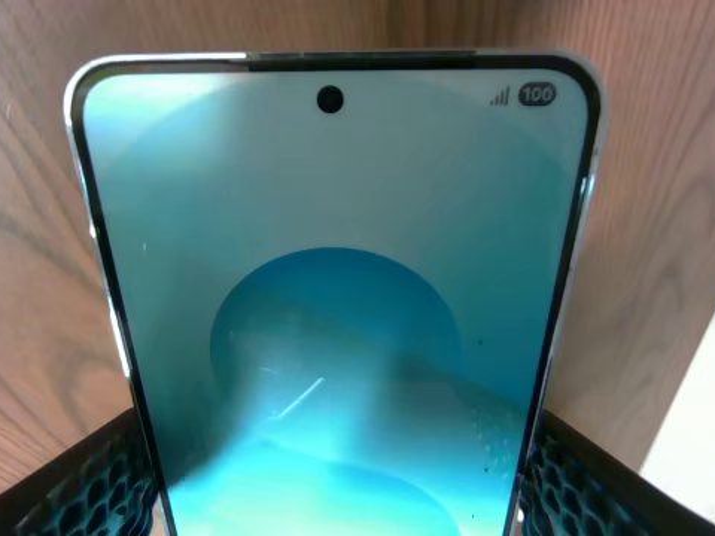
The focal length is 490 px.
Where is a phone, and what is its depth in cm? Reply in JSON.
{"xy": [338, 194], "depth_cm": 7.0}
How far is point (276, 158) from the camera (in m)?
0.07
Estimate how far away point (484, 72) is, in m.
0.06
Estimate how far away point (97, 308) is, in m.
0.26
